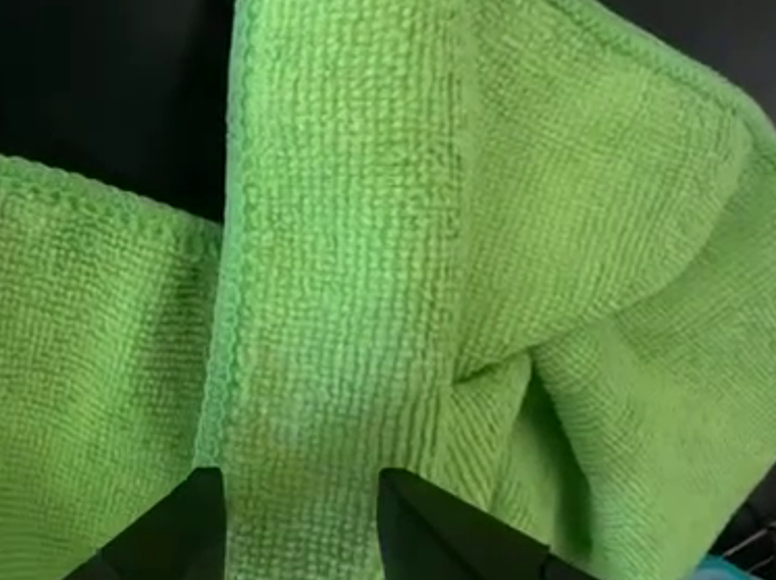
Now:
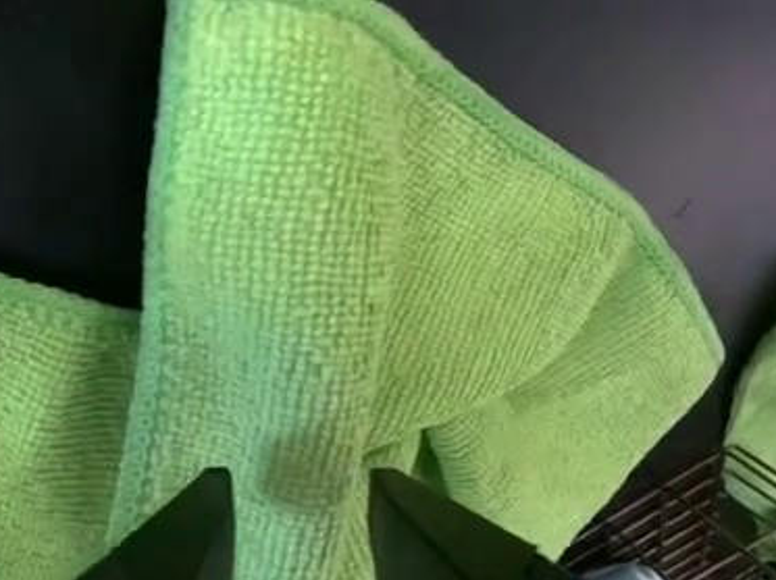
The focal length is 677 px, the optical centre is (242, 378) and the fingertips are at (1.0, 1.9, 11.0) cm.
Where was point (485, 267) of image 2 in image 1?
[584, 173]
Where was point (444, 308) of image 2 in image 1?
[542, 218]
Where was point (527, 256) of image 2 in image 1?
[630, 159]
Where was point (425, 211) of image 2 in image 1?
[512, 114]
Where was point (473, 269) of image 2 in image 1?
[570, 175]
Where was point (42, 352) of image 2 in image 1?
[135, 264]
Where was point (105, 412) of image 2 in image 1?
[196, 337]
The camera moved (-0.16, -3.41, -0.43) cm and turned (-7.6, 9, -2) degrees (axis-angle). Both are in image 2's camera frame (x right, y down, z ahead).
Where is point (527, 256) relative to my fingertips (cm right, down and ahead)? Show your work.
Same point in image 1: (630, 159)
Lens distortion: small
With the camera's turn undone = (630, 159) rotated by (7.6, -9, 2) degrees = (523, 88)
Parallax in y = 88 − 256 = -168 px
Pixels from centre = 88 − 378 = -290 px
Depth = (focal length × move down − pixels from centre × move ahead) / parallax = (677 × (-3.41) − (-290) × (-0.43)) / (-168) = (-2308.57 − 124.7) / (-168) = -2433.27 / (-168) = 14.5 cm
Right of the camera = (x − centre x) × depth / focal length = (527 − 242) × 14.5 / 677 = 6.1 cm
Down from the camera = (y − centre y) × depth / focal length = (256 − 378) × 14.5 / 677 = -2.6 cm
From the fingertips = (right, down, depth) − fingertips = (6.1, -2.6, 14.5) − (1.0, 1.9, 11.0) = (5.1, -4.5, 3.5) cm
Is that point where the fingertips would close? no
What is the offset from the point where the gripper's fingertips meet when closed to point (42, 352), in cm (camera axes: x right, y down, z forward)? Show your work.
Same point in image 1: (135, 264)
Lens distortion: small
With the camera's turn undone = (135, 264) rotated by (7.6, -9, 2) degrees = (23, 156)
Parallax in y = 156 − 352 = -196 px
Pixels from centre = 156 − 378 = -222 px
Depth = (focal length × move down − pixels from centre × move ahead) / parallax = (677 × (-3.41) − (-222) × (-0.43)) / (-196) = (-2308.57 − 95.46) / (-196) = -2404.03 / (-196) = 12.3 cm
Right of the camera = (x − centre x) × depth / focal length = (42 − 242) × 12.3 / 677 = -3.6 cm
Down from the camera = (y − centre y) × depth / focal length = (352 − 378) × 12.3 / 677 = -0.5 cm
From the fingertips = (right, down, depth) − fingertips = (-3.6, -0.5, 12.3) − (1.0, 1.9, 11.0) = (-4.6, -2.4, 1.3) cm
Is that point where the fingertips would close? no
